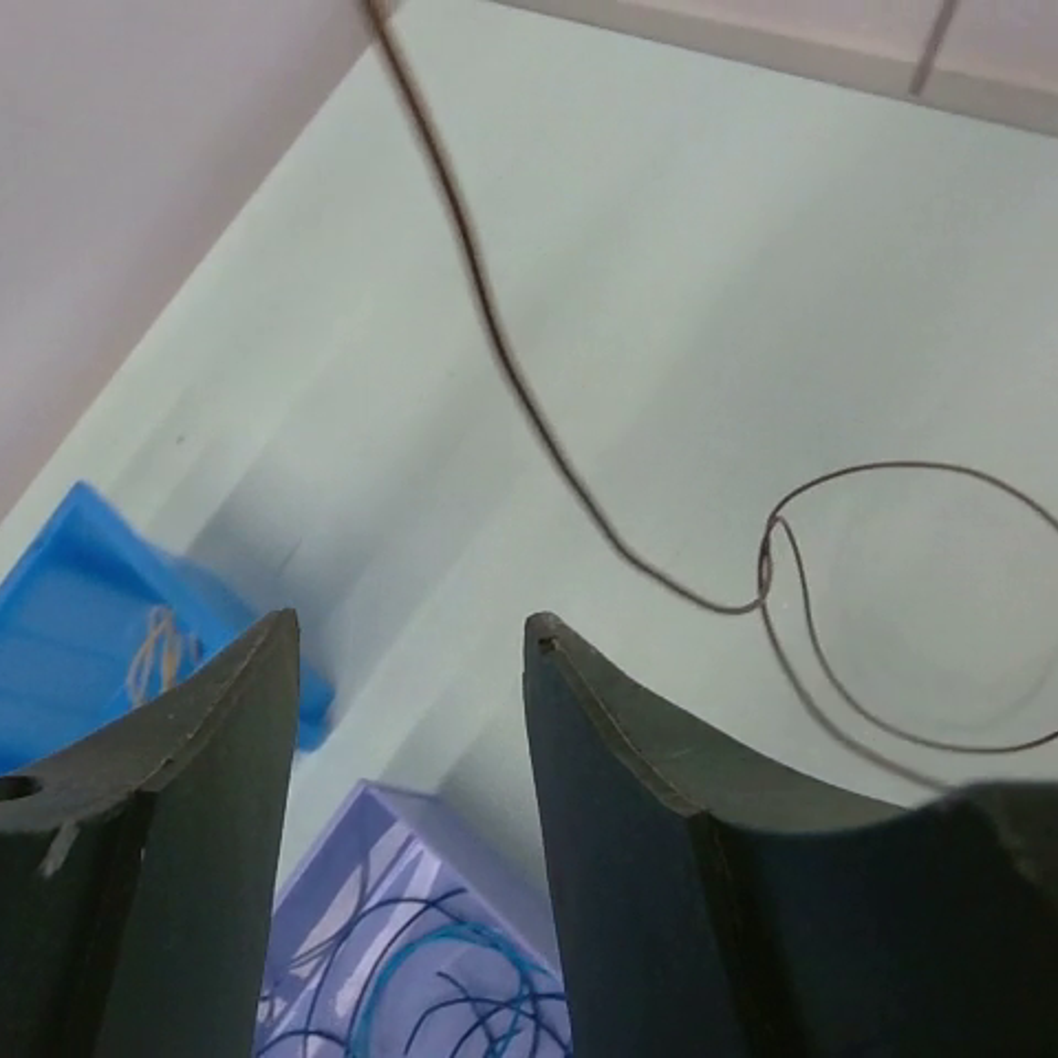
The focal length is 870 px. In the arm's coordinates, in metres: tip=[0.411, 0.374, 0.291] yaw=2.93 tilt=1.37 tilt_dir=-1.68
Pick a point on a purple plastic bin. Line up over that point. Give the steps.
Purple plastic bin: at (402, 915)
Where the gripper would land: (689, 822)
Error right in the image ≈ -0.137 m
Error up in the image ≈ -0.034 m
Image right, in the arm's axes = (cos(yaw), sin(yaw)) = (cos(2.93), sin(2.93)) = (-0.978, 0.210)
Image up, in the arm's axes = (-sin(yaw), cos(yaw)) = (-0.210, -0.978)
Move = error right · image right + error up · image up = -0.137 · (-0.978, 0.210) + (-0.034) · (-0.210, -0.978) = (0.141, 0.004) m
New position = tip + move = (0.411, 0.374) + (0.141, 0.004) = (0.552, 0.378) m
Length of the move = √(0.141² + 0.004²) = 0.141 m
Lined up before moving (within 0.02 m)? 0.141 ≥ 0.02, so no
